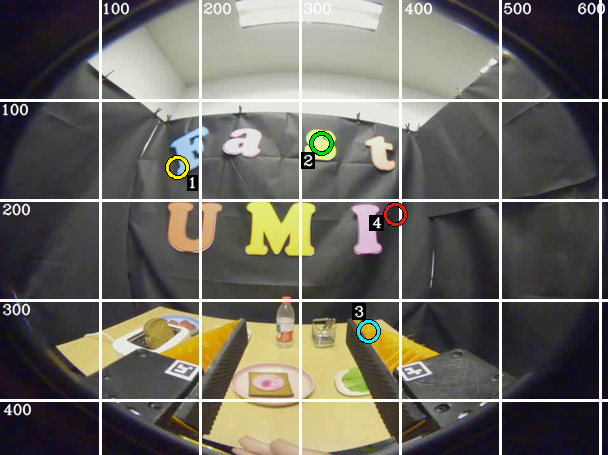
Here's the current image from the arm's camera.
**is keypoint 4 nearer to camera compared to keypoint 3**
no

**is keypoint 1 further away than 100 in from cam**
no

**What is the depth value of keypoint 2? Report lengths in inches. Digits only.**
44.4

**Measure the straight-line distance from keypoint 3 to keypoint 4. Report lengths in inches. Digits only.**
43.5

